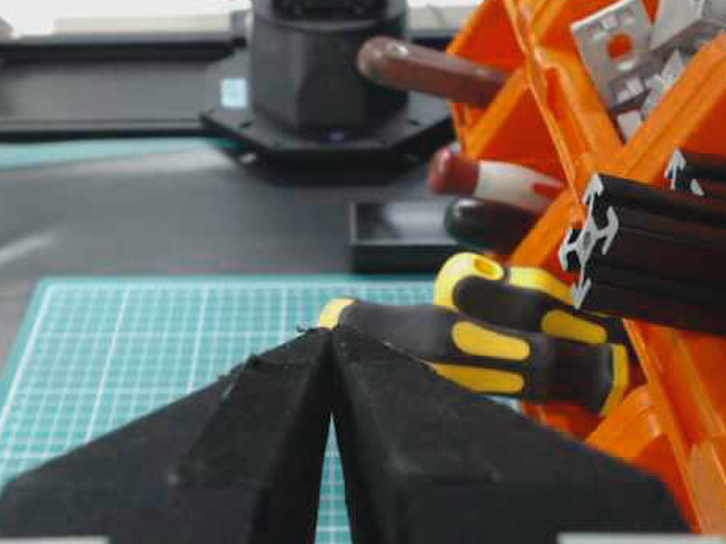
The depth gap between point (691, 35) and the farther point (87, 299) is 0.33 m.
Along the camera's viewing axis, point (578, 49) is 0.32 m out.
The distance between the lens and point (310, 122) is 0.72 m.
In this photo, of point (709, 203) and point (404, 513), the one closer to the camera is point (404, 513).
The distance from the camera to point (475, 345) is 0.30 m.
